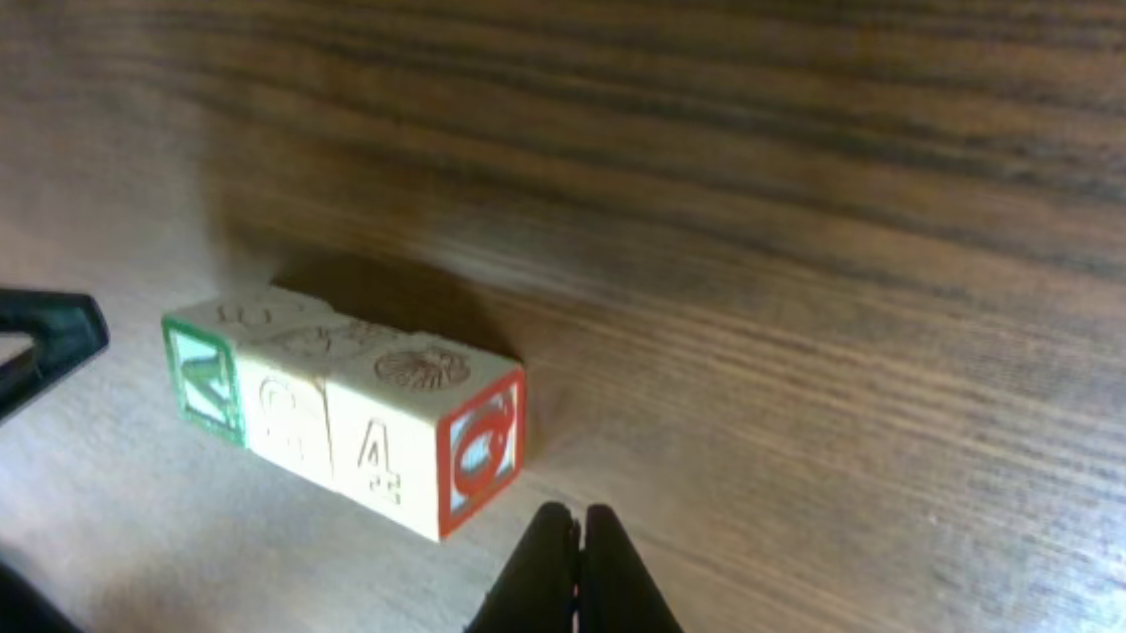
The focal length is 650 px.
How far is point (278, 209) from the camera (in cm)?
17.7
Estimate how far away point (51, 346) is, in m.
0.168
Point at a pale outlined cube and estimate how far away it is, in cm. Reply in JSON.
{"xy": [429, 392], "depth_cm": 13.1}
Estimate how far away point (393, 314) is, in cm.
16.5
